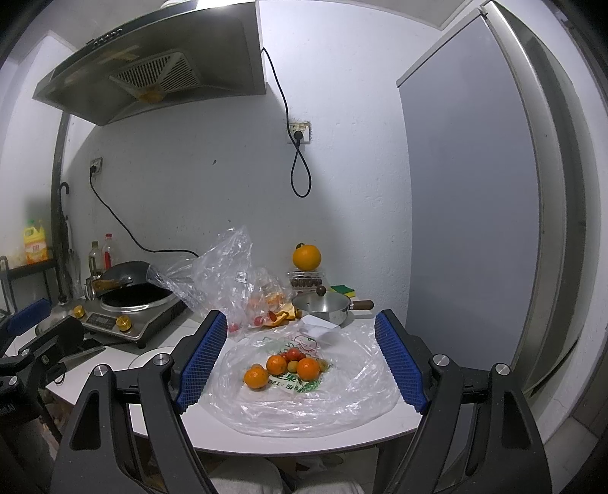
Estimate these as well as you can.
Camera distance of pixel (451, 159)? 18.8 inches
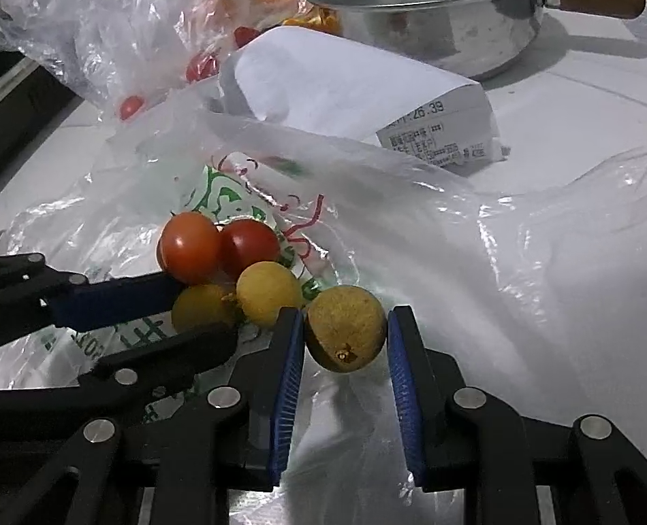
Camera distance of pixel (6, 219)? 12.2 inches
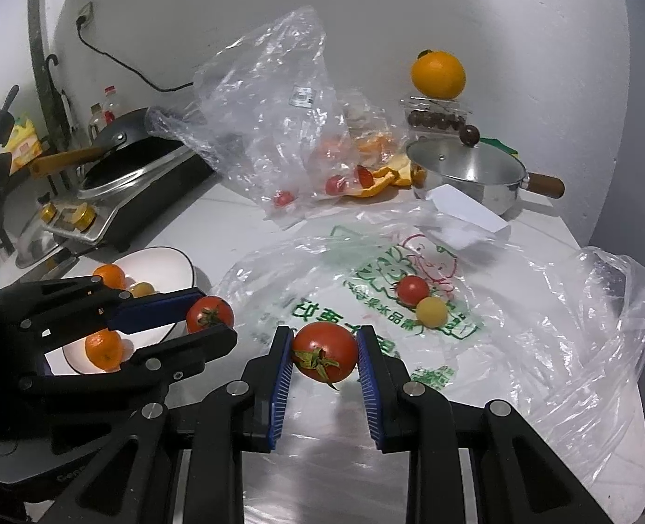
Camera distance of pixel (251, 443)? 2.6 inches
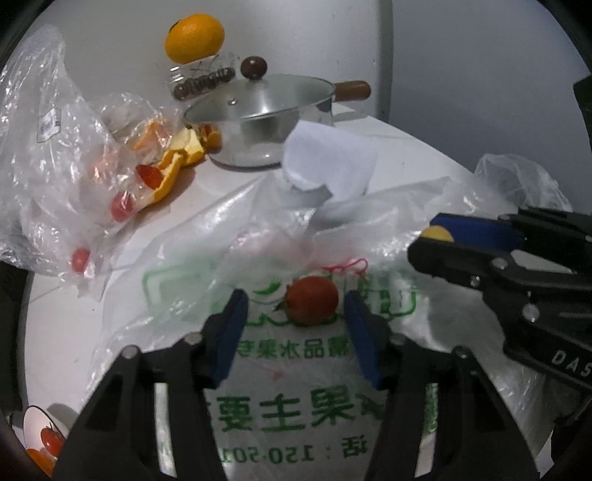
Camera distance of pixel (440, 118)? 12.3 inches
